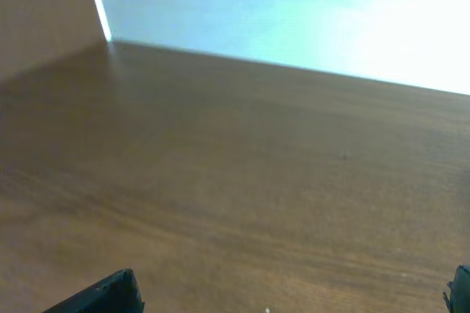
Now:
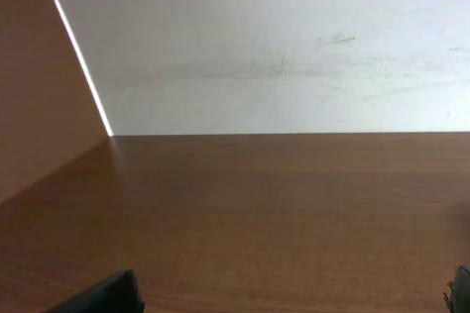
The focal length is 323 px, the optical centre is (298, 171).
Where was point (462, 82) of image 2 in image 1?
out of view
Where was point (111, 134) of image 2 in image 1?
[110, 39]
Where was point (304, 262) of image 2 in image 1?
[304, 202]
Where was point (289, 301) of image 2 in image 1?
[283, 238]
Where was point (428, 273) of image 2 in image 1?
[432, 233]
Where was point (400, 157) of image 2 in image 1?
[417, 113]
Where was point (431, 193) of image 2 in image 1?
[446, 154]
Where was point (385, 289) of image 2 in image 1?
[385, 241]
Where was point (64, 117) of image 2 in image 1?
[58, 8]
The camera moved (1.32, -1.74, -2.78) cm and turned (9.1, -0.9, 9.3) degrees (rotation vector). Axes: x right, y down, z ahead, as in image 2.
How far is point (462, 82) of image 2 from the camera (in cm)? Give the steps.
Match in image 1: out of view, so can't triangulate
Depth by eye ≈ 54.9 cm
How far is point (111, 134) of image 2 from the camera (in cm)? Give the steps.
Match in image 1: (110, 39)
Lens distortion: small
With the camera's turn undone = (110, 39) rotated by (-9.1, 0.9, -9.3) degrees = (111, 126)
Shift in y = 126 - 134 = -8 px, too small to triangulate
Depth by eye ≈ 72.2 cm
